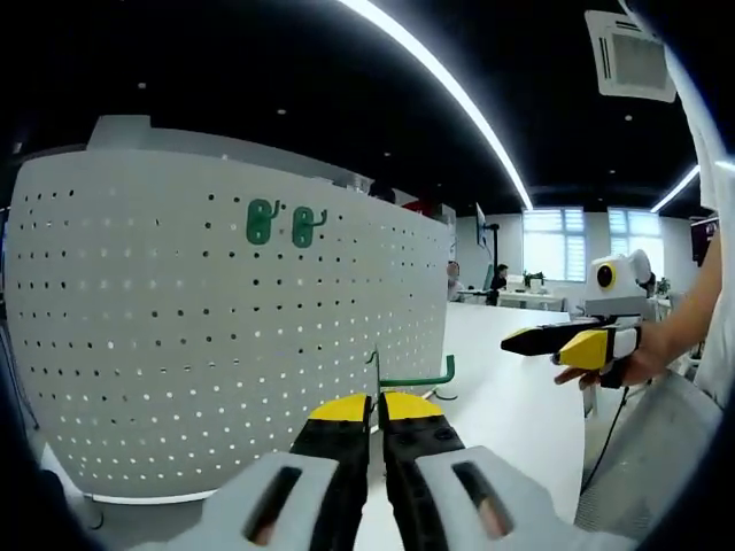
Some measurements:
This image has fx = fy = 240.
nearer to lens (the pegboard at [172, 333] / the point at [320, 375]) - the pegboard at [172, 333]
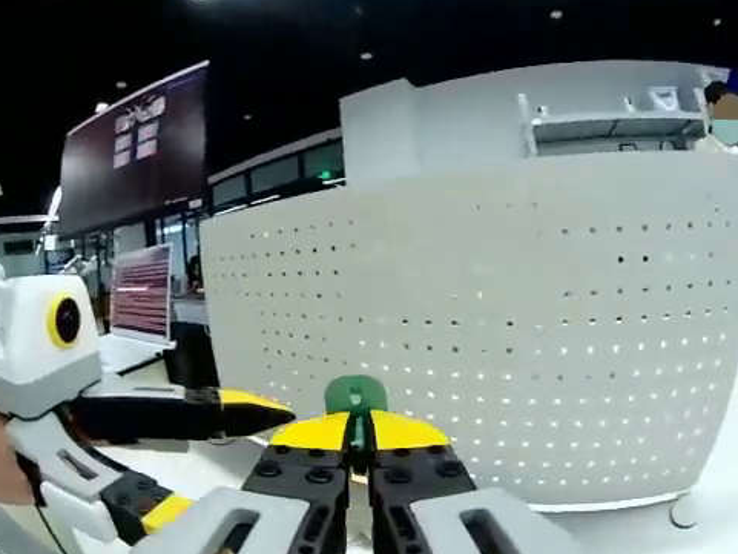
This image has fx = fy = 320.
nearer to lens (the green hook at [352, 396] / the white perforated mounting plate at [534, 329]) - the green hook
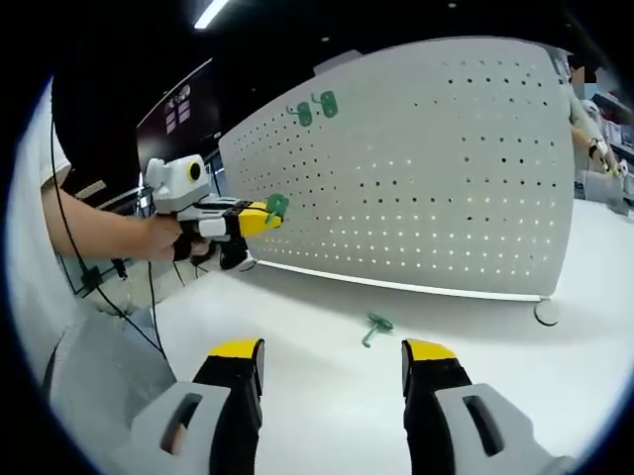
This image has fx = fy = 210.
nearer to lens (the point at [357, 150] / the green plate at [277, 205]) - the green plate at [277, 205]
